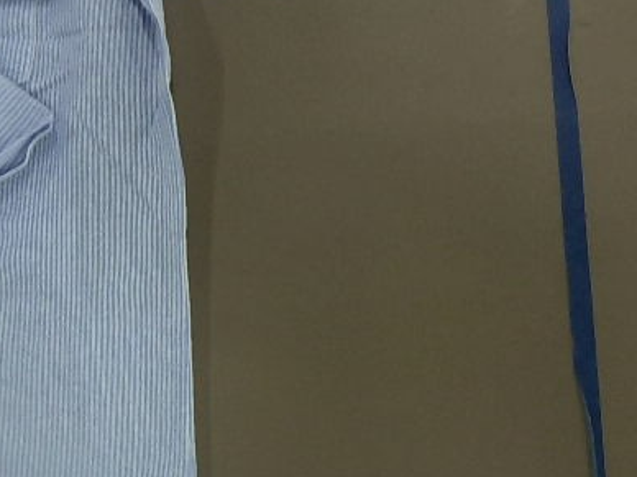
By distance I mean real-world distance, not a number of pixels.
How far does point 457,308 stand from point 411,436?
5.8 centimetres

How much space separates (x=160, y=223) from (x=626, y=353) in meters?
0.212

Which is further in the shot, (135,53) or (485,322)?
(135,53)

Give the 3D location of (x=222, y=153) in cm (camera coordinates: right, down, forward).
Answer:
(-4.4, -4.0, 35.1)

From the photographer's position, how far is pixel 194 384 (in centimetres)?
34.2

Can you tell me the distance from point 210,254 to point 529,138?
0.152 m

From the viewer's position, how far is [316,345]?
33.7 centimetres

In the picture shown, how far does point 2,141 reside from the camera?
35.6cm

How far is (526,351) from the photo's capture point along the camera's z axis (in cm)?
32.4

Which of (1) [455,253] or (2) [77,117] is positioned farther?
(2) [77,117]

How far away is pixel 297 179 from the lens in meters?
0.344

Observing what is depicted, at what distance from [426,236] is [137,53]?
0.528 ft

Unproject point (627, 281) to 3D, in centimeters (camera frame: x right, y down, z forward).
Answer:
(13.1, 1.8, 32.1)

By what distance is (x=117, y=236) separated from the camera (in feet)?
1.153

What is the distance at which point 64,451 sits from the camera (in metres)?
0.345

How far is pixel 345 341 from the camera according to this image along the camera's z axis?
33.5cm

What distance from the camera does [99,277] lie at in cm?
35.0

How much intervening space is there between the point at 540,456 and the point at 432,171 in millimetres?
129

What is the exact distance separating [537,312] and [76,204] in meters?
0.214

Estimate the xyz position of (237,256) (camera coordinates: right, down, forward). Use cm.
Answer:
(-3.7, 0.8, 34.5)

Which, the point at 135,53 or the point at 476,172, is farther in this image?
the point at 135,53
